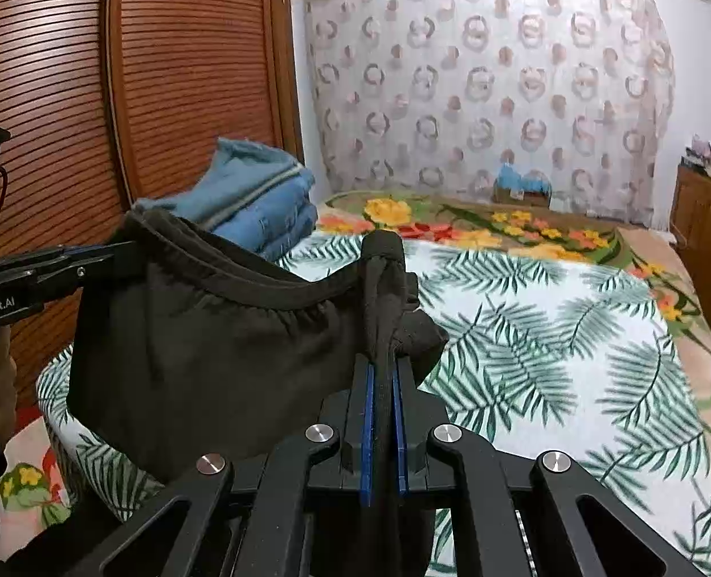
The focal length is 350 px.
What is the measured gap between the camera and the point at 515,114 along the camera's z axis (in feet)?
5.434

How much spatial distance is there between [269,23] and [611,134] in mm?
1748

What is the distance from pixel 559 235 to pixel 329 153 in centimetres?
160.2

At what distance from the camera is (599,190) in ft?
5.282

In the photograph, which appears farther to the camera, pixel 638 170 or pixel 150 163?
pixel 638 170

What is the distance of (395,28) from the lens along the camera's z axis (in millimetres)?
1669

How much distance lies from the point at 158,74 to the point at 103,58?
182 mm

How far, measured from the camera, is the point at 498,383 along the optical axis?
27.6 cm

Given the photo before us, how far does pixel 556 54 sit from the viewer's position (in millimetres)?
1385

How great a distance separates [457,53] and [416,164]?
0.717 metres

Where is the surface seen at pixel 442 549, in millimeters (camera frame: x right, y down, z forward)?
(50, 158, 171)

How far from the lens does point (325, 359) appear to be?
5.79 inches

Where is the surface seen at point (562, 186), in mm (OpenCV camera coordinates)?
(1145, -570, 1712)

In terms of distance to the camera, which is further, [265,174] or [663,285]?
[663,285]

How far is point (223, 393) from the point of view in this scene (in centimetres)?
14.7

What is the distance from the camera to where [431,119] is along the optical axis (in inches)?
73.36
